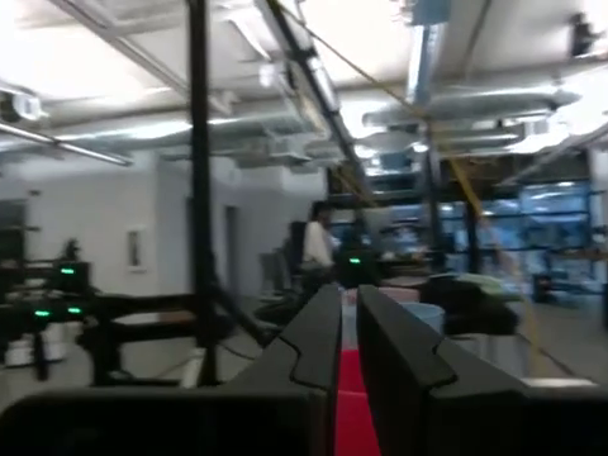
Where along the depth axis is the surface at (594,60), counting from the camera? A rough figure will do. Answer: 3.9 m or so.
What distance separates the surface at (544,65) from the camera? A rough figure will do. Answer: Looks like 4.1 m.
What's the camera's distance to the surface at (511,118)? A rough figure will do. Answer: 4.8 m from the camera.
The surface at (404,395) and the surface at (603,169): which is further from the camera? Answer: The more distant is the surface at (603,169).
